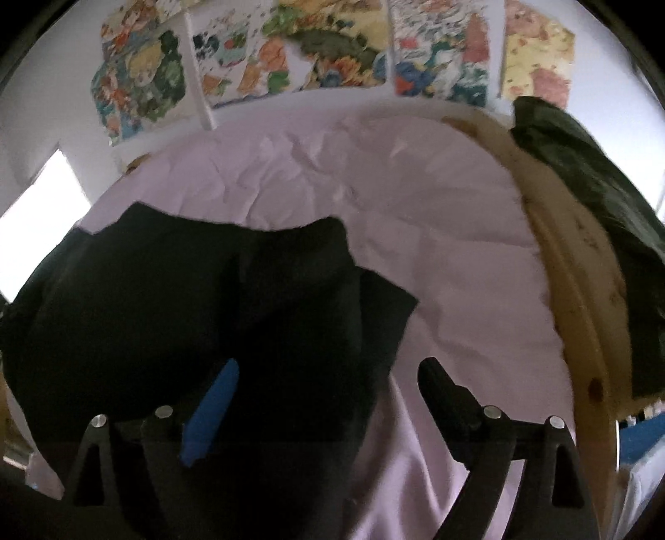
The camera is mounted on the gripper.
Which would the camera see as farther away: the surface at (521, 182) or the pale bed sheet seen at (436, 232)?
surface at (521, 182)
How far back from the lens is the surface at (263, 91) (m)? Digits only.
0.536
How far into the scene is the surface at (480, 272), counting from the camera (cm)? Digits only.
22.5
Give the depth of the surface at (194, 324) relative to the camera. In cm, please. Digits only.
13.4
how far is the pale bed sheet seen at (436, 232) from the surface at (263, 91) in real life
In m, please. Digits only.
0.625
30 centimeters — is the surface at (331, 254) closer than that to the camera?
yes
